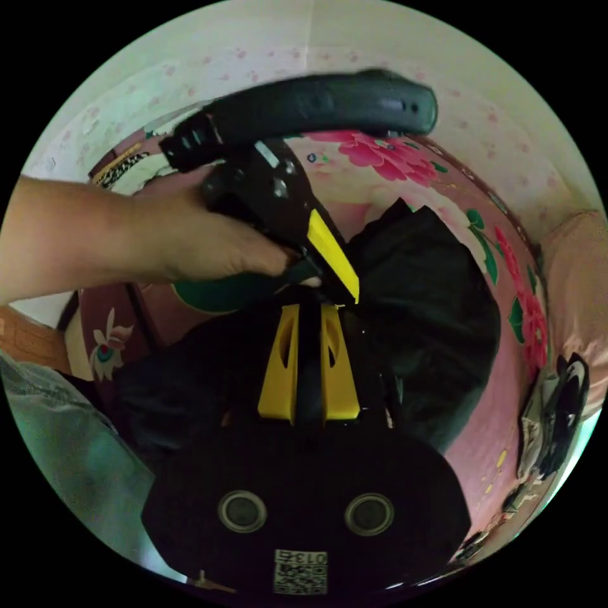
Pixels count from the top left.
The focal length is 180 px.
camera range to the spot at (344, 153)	0.498 metres
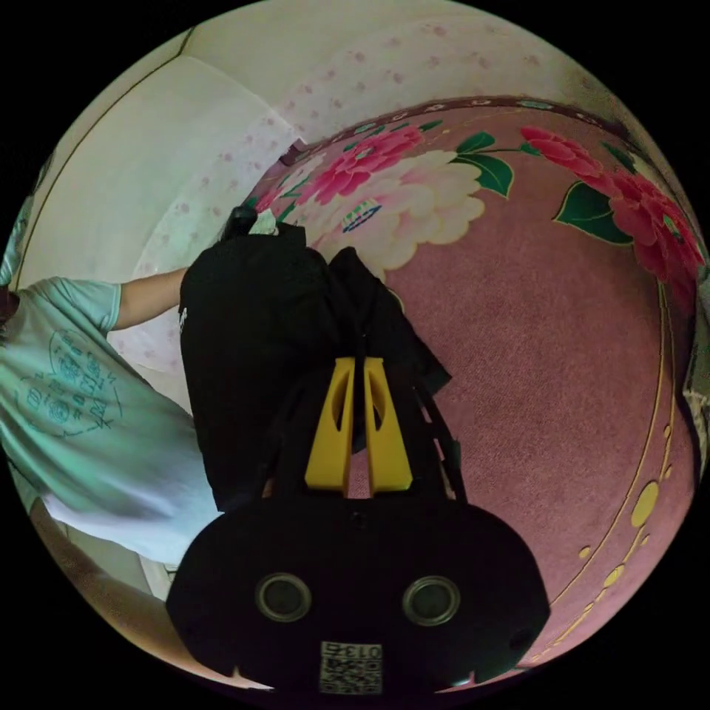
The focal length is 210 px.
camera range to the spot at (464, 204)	0.316 metres
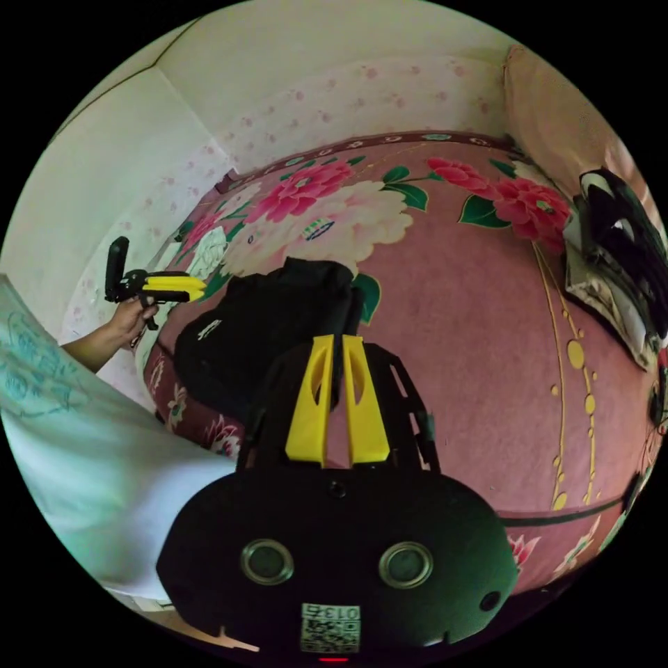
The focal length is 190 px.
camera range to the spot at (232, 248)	0.824 metres
